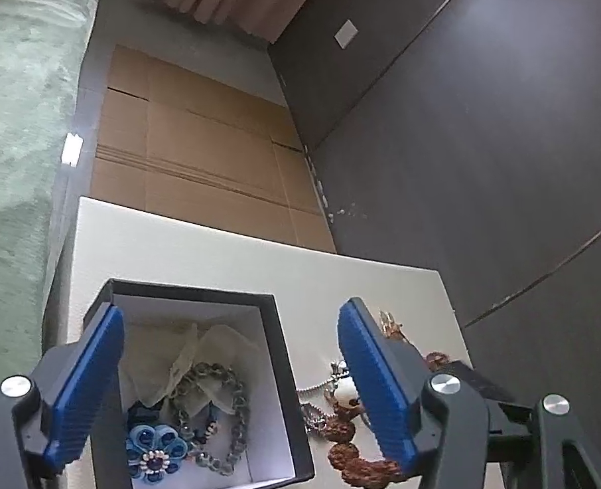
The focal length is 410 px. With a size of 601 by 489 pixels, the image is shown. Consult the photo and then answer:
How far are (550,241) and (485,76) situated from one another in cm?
42.0

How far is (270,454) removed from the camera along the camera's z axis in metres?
0.22

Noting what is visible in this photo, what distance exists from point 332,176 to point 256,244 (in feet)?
3.08

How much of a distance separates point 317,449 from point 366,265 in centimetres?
21.2

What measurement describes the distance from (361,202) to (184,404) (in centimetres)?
98.1

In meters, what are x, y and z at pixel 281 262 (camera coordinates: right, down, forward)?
(-0.016, 0.016, 0.361)

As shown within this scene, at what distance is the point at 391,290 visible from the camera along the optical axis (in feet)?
1.45

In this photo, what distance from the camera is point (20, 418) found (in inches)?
2.45

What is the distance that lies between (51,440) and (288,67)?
165.1cm

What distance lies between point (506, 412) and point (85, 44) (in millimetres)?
504

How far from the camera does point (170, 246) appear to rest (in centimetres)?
29.2

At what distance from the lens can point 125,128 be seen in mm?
932

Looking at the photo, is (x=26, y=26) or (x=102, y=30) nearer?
(x=26, y=26)

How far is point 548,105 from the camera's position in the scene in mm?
727

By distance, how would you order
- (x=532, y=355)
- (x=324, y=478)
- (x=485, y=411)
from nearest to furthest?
(x=485, y=411)
(x=324, y=478)
(x=532, y=355)

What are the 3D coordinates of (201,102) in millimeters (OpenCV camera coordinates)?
(-302, -438, 1186)

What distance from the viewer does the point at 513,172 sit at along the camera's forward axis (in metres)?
0.79

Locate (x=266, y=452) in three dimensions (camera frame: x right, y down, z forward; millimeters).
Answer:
(-16, 125, 223)

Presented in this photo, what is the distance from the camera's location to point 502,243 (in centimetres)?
79.9

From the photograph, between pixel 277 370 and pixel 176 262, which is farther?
pixel 176 262

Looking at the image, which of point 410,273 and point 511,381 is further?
point 511,381

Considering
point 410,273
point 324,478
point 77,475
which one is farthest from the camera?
point 410,273

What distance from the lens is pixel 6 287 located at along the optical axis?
0.20m
